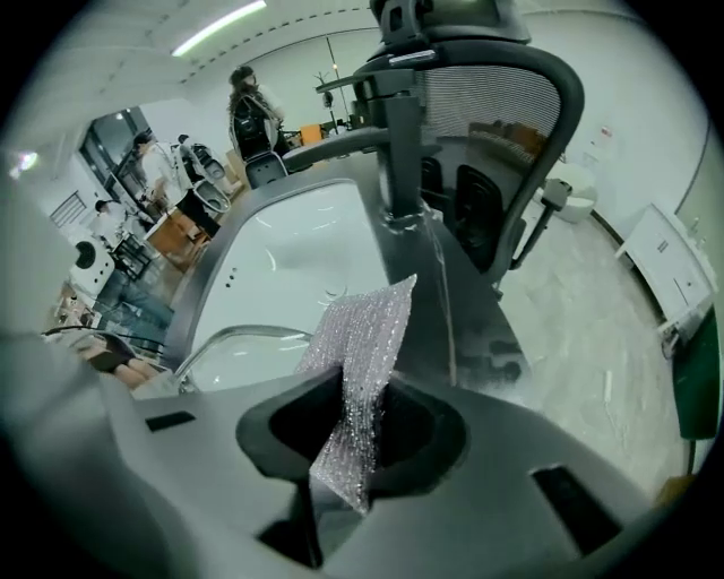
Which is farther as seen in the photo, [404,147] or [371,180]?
[371,180]

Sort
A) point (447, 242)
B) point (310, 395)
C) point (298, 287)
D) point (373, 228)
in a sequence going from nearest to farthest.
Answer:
point (310, 395)
point (447, 242)
point (373, 228)
point (298, 287)

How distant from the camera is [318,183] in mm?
396

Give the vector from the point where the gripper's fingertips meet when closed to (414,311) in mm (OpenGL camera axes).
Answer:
(57, 29, -47)

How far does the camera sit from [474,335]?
0.421 feet

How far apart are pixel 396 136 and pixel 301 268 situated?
1.107 ft

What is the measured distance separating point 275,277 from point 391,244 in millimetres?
306

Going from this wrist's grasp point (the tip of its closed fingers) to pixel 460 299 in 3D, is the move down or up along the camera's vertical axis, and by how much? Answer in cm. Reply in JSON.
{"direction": "up", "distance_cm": 4.0}

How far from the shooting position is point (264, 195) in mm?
436

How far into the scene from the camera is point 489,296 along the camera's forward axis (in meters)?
0.144

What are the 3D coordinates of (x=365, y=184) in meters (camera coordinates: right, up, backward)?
(0.011, 0.216, -0.333)

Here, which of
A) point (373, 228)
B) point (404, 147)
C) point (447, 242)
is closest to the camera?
point (404, 147)

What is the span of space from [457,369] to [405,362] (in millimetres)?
42

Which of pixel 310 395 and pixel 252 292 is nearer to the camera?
pixel 310 395

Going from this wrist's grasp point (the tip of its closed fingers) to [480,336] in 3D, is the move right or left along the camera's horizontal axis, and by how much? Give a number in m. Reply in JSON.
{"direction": "right", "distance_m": 0.110}

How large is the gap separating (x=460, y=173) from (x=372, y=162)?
0.791 feet

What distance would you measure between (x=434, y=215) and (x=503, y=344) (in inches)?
7.42

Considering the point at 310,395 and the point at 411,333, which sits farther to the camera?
the point at 411,333

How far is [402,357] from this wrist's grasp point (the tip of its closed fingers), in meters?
0.049

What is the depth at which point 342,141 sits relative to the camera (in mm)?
139

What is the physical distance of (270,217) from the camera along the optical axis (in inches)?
15.45

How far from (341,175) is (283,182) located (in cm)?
20.9

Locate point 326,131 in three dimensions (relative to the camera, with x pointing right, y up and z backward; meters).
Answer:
(-0.686, 3.100, -2.700)

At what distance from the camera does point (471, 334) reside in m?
0.130

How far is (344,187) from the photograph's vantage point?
1.247 feet

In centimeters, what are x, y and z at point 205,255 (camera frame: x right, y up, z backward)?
(-36.2, 7.3, -31.4)

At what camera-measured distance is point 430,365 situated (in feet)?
0.407
